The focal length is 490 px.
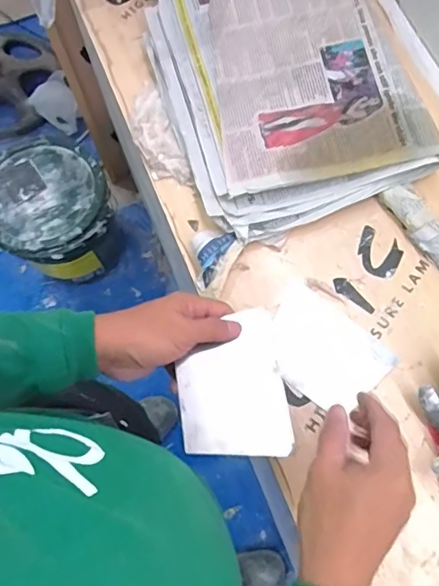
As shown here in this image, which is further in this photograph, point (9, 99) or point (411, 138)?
point (9, 99)

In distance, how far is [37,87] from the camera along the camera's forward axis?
1.664m

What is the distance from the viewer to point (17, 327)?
1.318 feet

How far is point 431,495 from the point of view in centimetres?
48.8

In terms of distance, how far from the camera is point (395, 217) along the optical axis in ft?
1.920

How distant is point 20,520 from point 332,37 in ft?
2.089

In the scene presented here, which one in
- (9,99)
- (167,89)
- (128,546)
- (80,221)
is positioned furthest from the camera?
(9,99)

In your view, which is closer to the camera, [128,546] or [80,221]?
[128,546]

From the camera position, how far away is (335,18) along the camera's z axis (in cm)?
64.0

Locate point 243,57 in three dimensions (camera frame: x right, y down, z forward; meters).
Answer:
(0.032, -0.305, 0.637)

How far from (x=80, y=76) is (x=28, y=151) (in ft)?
0.757

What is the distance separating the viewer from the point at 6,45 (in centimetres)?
183.1

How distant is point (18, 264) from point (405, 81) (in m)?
1.267

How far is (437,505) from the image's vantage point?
0.483m

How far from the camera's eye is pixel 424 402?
487mm

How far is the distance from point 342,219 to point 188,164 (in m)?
0.198

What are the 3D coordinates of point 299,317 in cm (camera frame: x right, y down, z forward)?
(9.1, 2.8, 55.4)

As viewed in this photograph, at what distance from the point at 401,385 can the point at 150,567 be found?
0.355m

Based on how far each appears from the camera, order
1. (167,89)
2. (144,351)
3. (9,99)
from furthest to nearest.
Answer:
(9,99)
(167,89)
(144,351)

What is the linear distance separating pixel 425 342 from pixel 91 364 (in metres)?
0.355

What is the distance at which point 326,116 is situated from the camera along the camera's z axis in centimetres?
59.8

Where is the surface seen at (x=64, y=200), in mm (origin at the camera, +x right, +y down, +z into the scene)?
(-378, -225, 1219)
